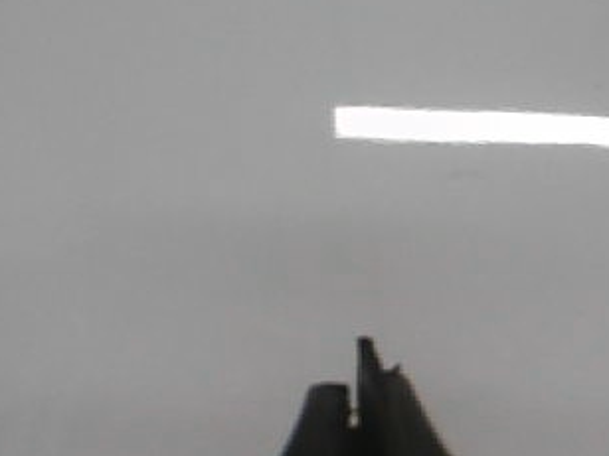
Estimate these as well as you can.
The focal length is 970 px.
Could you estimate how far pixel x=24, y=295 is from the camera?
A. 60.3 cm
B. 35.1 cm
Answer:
B.
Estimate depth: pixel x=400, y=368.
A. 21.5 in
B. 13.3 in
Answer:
B.
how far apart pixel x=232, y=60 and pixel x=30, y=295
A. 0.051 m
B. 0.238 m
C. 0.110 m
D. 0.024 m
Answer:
C.
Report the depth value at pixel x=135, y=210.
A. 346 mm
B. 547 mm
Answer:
A.
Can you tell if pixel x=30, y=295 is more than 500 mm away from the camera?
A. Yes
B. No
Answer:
B.
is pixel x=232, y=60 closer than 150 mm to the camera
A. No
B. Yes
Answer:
A.
